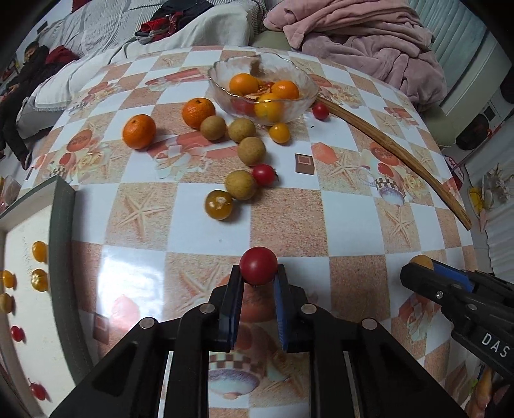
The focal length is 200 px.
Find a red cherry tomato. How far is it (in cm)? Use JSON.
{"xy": [257, 263], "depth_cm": 10.4}
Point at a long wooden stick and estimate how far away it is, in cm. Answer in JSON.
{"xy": [377, 135], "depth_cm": 22.1}
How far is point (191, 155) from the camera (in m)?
0.179
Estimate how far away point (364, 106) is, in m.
0.262
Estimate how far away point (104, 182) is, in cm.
15.7
